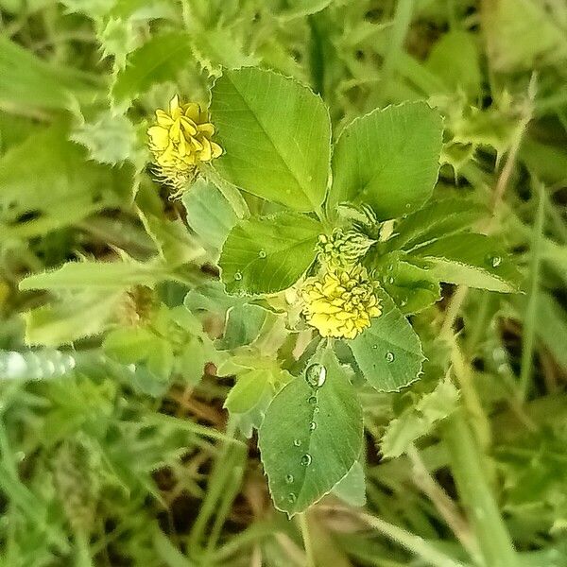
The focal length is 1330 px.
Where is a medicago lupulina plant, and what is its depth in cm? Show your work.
Pixel: (318, 261)
Endpoints: (292, 79), (345, 480)
Apparent size = sqrt((345 - 292)**2 + (480 - 79)**2) = 404 px
Real size ~ 3.4 cm
Depth = focal length * real size / apparent size = 1330 * 3.4 / 404 = 11.2 cm
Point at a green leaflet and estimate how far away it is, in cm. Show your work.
Pixel: (311, 444)
Endpoints: (288, 514), (334, 353)
Apparent size = sqrt((334 - 288)**2 + (514 - 353)**2) = 167 px
Real size ~ 1.4 cm
Depth = focal length * real size / apparent size = 1330 * 1.4 / 167 = 11.1 cm
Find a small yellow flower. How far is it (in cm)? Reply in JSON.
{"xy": [181, 141], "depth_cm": 11.0}
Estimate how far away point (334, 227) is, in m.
0.111
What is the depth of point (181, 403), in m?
0.159
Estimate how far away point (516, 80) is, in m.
0.154
